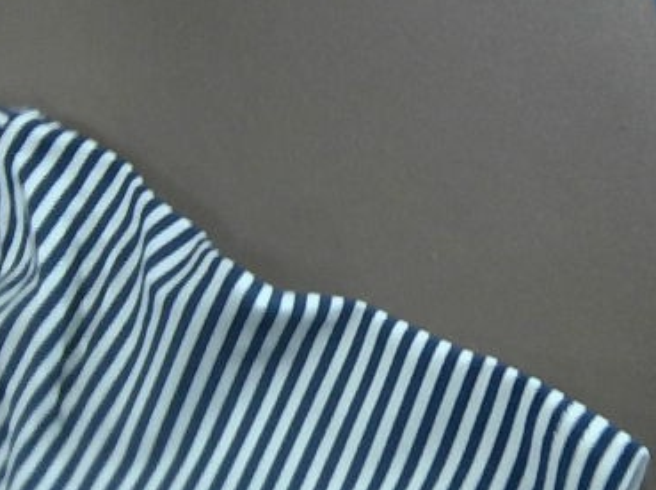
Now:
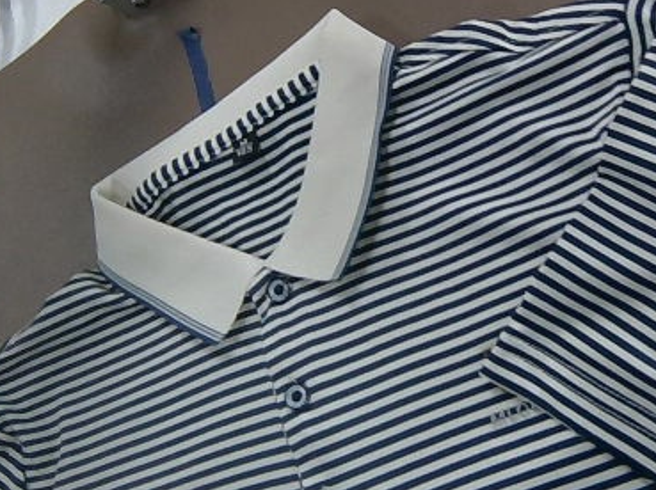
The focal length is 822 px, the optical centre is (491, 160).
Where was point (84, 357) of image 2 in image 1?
out of view
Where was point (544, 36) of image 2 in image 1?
out of view
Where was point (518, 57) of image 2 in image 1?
out of view
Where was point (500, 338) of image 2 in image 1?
out of view
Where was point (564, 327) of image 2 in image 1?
out of view
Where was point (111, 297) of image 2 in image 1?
out of view
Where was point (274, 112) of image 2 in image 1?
out of view
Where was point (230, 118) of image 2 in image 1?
out of view
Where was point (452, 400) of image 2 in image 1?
out of view
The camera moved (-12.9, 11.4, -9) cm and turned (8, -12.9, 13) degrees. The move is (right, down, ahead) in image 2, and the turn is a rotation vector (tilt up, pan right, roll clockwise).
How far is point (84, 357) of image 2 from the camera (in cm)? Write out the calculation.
Same point in image 1: out of view, so can't triangulate
Depth by eye ≈ 42.1 cm
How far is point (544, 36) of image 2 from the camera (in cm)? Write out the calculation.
Same point in image 1: out of view, so can't triangulate
Depth by eye ≈ 35.4 cm
